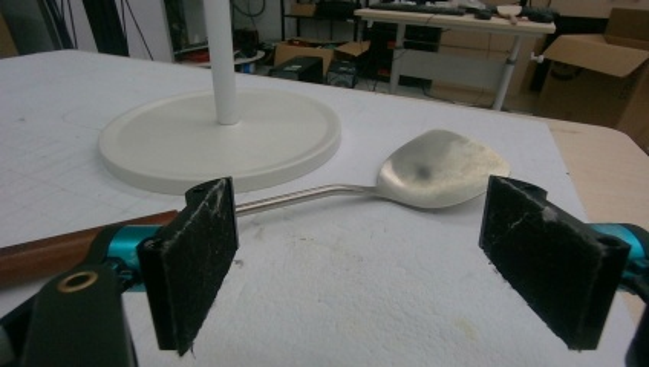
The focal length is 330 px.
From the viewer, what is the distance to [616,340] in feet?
0.470

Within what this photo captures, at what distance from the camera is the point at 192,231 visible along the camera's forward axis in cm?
7.3

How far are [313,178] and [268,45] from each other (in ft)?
10.601

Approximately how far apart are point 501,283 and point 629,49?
6.296 feet

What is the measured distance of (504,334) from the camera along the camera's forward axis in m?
0.144

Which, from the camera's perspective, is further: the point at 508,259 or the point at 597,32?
the point at 597,32

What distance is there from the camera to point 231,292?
0.158 m

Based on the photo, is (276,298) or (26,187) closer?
(276,298)

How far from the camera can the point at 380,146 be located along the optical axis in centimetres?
29.9

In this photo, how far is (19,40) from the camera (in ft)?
6.148

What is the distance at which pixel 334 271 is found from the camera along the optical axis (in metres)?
0.171

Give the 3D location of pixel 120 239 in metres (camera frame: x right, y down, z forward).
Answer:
(-0.046, 0.013, 0.075)

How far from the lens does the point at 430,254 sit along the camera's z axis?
0.184 m

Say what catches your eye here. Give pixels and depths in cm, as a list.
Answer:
- white stand [222,141]: 27.0 cm

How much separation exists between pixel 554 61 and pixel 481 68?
51.2cm

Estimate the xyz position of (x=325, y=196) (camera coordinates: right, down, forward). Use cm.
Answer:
(0.1, 0.9, 22.2)

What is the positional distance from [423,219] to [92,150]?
26.9 cm

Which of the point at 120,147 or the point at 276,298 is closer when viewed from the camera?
the point at 276,298
